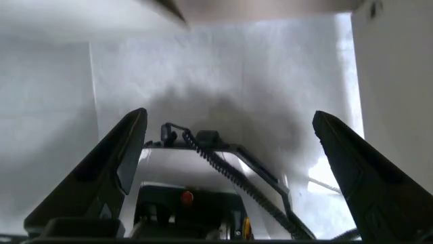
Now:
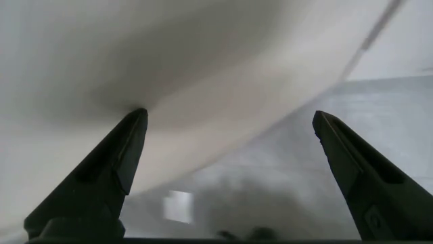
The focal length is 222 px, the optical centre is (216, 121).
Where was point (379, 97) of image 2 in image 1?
hidden
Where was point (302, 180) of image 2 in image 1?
[298, 121]
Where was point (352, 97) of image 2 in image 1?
[352, 39]
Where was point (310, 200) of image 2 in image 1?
[304, 139]
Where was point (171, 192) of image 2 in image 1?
hidden
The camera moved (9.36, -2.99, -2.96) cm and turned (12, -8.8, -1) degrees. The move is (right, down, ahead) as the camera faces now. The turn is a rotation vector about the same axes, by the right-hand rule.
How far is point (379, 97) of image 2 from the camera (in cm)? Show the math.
Same point in image 1: hidden, so can't triangulate
Depth by eye ≈ 57.1 cm
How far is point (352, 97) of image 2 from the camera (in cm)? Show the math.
Same point in image 1: (352, 39)
Lens distortion: small
With the camera's turn undone = (352, 39) rotated by (-12, 8.8, 1) degrees = (396, 85)
Shift in x = 396 − 352 = 44 px
Pixels from centre = 396 − 216 = 180 px
Depth = (focal length × move right − pixels from centre × move ahead) ÷ shift = (222 × 9.36 − 180 × (-2.96)) ÷ 44 = (2077.92 − (-532.8)) ÷ 44 = 2610.72 ÷ 44 = 59.3 cm
